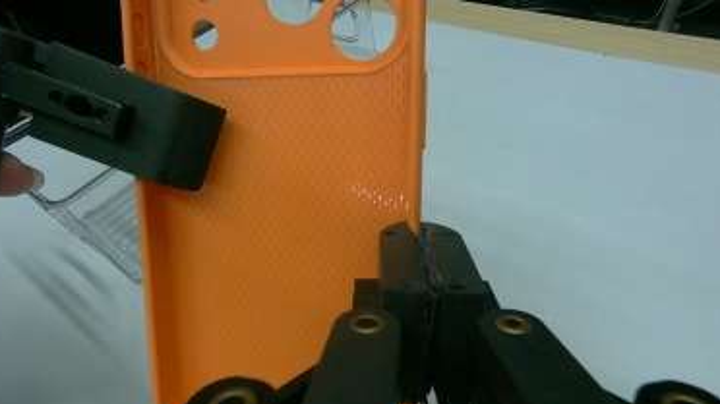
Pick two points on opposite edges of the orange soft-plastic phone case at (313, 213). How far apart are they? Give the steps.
True span: about 6.6 cm
Endpoints: (140, 213), (419, 213)
Span in pixels = 419 - 140 = 279 px
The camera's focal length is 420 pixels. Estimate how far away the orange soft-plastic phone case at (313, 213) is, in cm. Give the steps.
Depth = focal length * true span / span in pixels = 420 * 6.6 / 279 = 9.9 cm
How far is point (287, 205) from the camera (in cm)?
10.2
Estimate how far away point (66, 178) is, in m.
0.329
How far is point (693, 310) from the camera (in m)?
0.202
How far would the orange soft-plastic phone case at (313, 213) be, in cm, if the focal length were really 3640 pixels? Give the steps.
Depth = focal length * true span / span in pixels = 3640 * 6.6 / 279 = 86.1 cm
